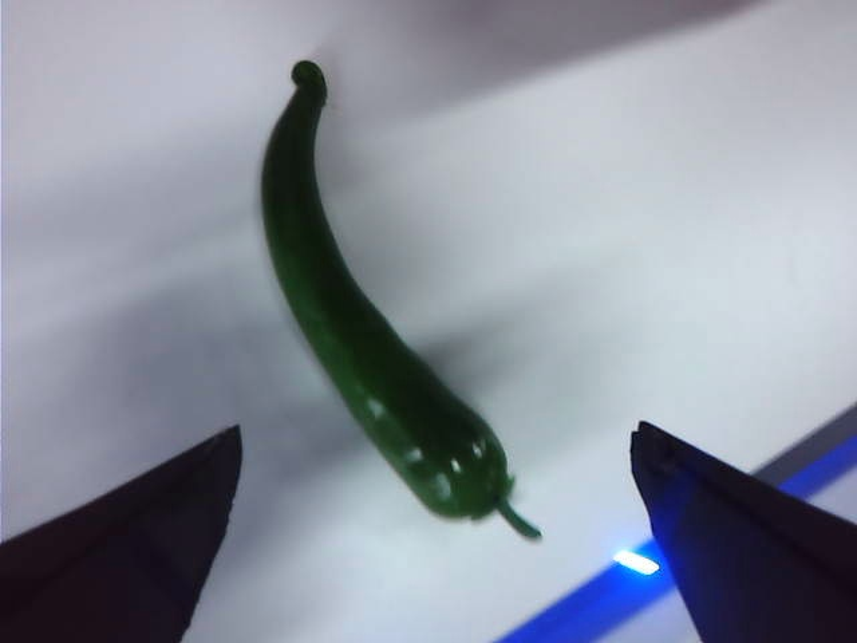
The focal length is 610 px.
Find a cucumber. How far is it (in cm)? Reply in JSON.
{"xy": [359, 323], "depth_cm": 18.0}
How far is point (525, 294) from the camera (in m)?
0.227
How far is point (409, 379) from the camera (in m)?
0.180
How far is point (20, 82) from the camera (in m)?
0.200
